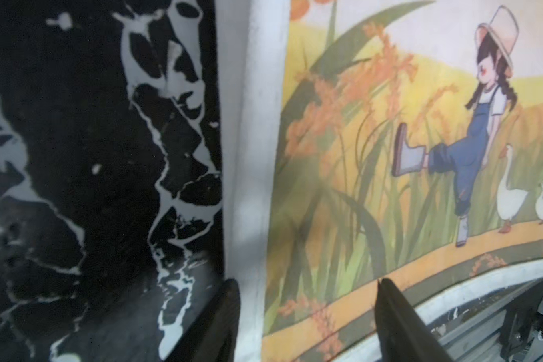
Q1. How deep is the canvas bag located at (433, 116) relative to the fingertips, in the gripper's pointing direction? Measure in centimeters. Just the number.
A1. 6.3

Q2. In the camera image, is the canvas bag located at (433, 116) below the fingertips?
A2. no

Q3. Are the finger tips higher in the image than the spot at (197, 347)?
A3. yes

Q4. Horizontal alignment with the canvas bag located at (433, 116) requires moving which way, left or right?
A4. right

